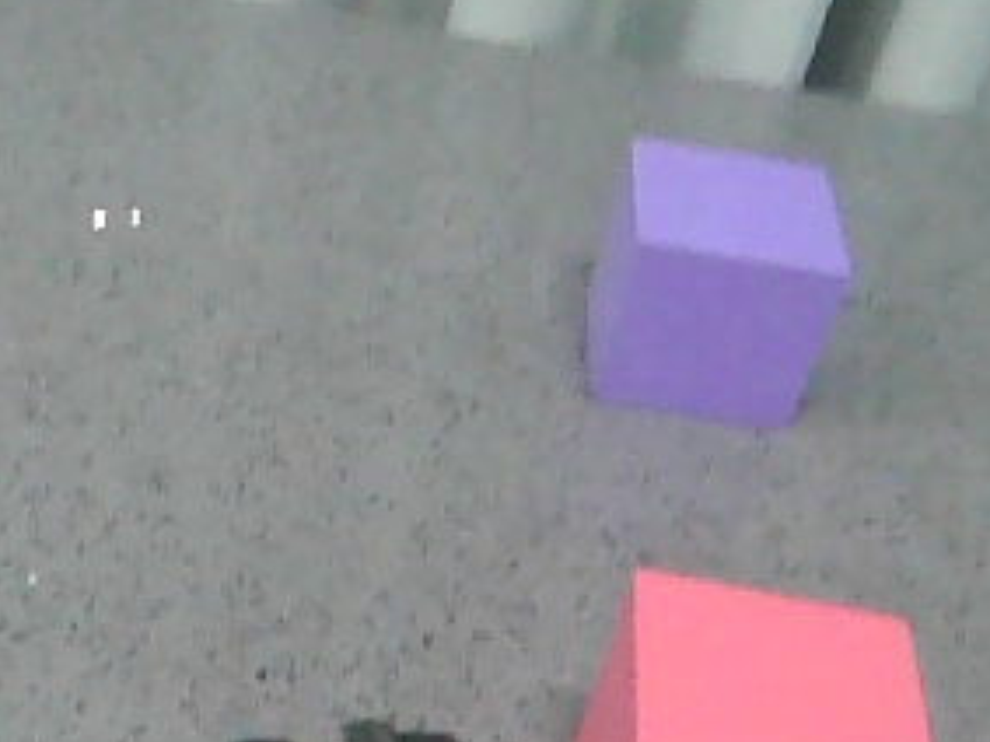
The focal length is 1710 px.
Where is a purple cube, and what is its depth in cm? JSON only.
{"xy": [725, 278], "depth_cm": 47.5}
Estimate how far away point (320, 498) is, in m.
0.460
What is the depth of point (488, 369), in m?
0.514
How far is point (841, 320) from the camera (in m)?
0.559
